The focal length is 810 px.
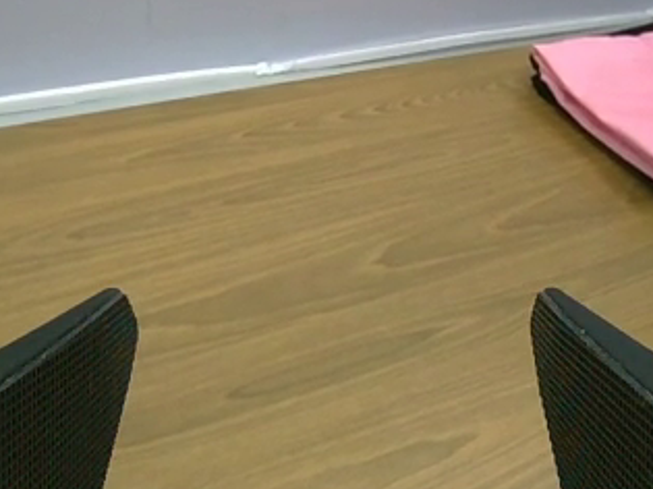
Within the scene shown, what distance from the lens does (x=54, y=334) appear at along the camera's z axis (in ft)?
0.394

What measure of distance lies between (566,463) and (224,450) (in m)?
0.367

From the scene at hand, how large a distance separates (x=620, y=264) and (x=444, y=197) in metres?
0.147

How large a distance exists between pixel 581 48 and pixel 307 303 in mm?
393

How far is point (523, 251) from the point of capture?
0.618 meters

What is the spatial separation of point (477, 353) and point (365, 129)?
0.817 feet

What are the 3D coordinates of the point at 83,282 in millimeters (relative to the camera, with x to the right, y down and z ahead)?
(-161, 25, 548)

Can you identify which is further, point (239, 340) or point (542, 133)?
point (542, 133)

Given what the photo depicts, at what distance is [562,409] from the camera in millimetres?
126

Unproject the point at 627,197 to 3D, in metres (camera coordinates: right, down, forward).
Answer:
(0.257, -0.040, 0.681)

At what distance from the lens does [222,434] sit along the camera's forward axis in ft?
1.567

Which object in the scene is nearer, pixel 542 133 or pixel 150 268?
pixel 150 268

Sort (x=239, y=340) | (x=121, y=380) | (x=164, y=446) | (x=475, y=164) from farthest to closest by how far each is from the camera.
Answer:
(x=475, y=164) → (x=239, y=340) → (x=164, y=446) → (x=121, y=380)

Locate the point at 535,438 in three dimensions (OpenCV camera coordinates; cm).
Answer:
(12.9, 11.9, 49.8)

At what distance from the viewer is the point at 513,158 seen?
0.702 meters

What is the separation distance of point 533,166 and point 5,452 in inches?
25.37

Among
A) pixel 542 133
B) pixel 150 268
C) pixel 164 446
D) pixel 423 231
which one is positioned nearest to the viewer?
pixel 164 446

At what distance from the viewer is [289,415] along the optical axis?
0.492 metres

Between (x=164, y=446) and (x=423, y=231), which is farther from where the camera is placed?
(x=423, y=231)

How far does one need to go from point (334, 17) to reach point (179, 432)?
0.457 meters

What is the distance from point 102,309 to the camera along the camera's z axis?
136mm

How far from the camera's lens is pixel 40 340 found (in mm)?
118

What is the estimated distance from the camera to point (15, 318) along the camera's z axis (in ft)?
1.708
